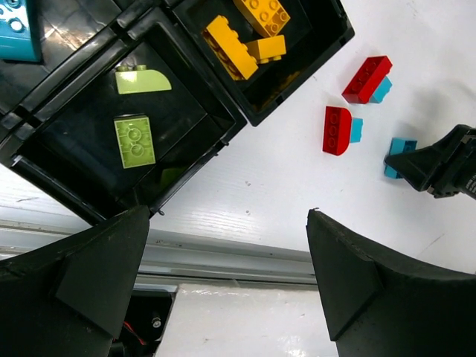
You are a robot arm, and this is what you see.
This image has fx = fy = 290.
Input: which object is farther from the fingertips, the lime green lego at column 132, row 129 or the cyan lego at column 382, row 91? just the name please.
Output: cyan lego
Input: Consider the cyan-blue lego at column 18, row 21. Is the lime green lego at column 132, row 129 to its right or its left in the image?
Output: right
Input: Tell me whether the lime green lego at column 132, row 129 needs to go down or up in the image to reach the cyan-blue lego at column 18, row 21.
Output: up
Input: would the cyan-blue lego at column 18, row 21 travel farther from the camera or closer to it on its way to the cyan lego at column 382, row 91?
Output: farther
